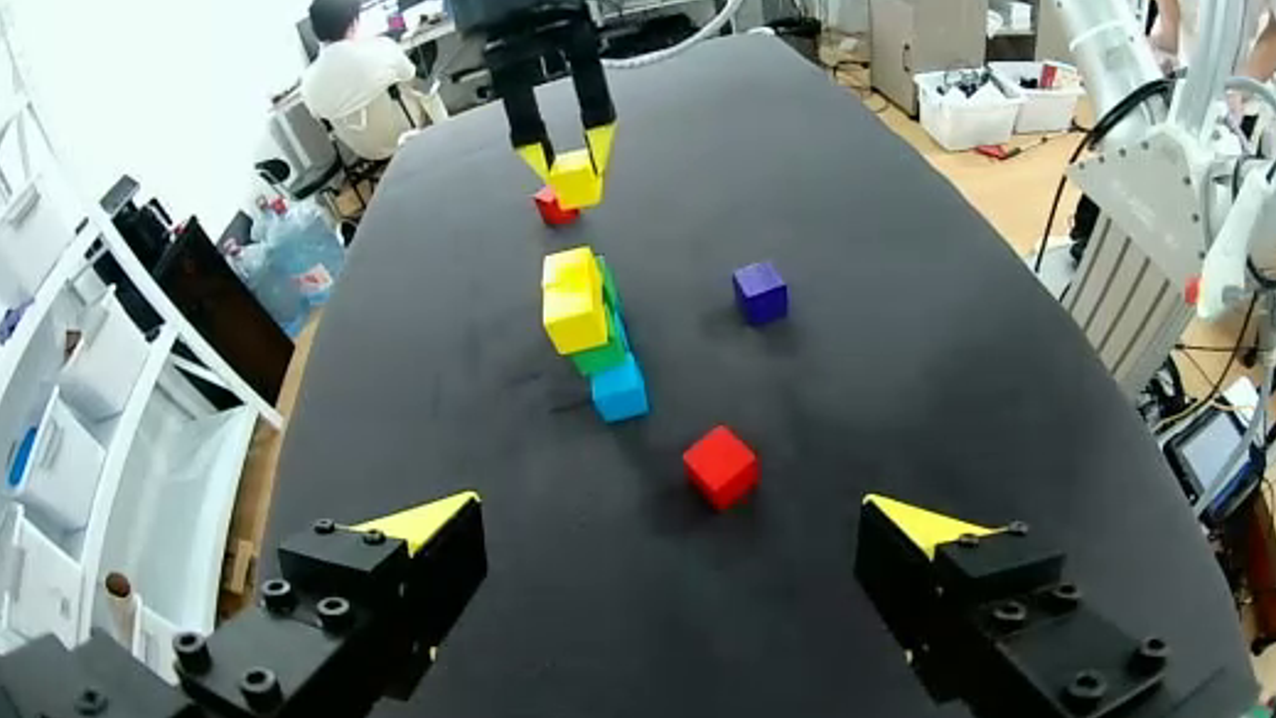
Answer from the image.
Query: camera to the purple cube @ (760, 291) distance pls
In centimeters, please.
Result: Its depth is about 35.5 cm.
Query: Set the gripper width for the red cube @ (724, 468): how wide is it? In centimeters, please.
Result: My estimate is 3.4 cm.
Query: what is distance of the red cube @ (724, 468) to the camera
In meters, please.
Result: Roughly 0.272 m from the viewpoint.
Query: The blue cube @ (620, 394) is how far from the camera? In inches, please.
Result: 12.7 in, roughly.
